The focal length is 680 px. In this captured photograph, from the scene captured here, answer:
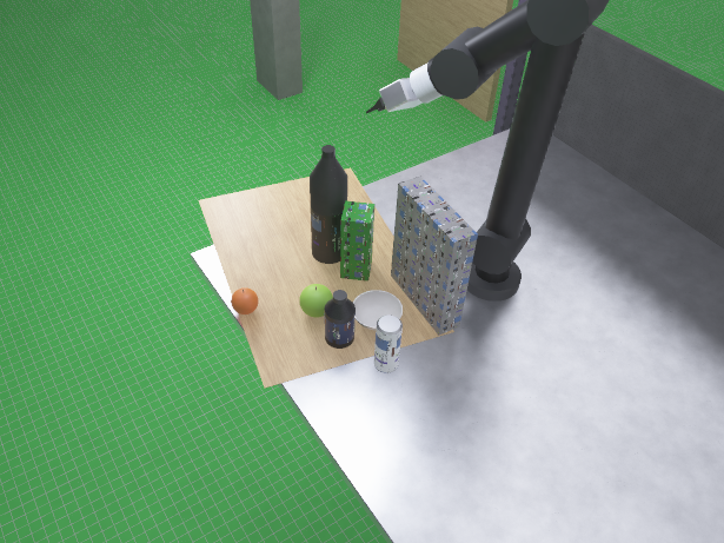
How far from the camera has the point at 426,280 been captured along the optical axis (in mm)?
1488

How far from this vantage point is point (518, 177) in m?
1.379

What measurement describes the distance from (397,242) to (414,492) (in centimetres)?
56.5

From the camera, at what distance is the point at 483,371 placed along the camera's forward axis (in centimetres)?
145.9

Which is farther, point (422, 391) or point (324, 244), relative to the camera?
point (324, 244)

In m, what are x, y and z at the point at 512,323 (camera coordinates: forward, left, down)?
(1.560, -0.346, 0.119)

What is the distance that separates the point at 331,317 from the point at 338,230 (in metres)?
0.268

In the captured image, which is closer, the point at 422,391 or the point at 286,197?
the point at 422,391

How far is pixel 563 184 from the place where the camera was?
194.0 centimetres

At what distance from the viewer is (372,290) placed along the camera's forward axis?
61.89 inches

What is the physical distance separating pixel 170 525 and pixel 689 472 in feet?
4.300

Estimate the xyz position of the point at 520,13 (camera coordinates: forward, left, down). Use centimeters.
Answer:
(119.9, -28.1, -45.6)

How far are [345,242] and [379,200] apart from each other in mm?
341

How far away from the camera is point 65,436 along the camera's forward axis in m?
2.034

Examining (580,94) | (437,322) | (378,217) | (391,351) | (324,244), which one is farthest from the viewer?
(580,94)

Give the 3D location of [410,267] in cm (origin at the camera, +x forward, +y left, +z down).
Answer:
(154.2, -11.0, -0.8)

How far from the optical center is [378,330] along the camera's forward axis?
4.477 ft

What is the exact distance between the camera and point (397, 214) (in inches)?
59.55

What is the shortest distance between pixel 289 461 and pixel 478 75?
1240 mm

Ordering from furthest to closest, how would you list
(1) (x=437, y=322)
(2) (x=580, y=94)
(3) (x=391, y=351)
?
(2) (x=580, y=94) → (1) (x=437, y=322) → (3) (x=391, y=351)

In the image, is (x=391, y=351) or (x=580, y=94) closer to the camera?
(x=391, y=351)

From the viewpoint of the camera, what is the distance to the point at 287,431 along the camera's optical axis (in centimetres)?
206.9

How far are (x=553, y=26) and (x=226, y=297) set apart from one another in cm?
91.6
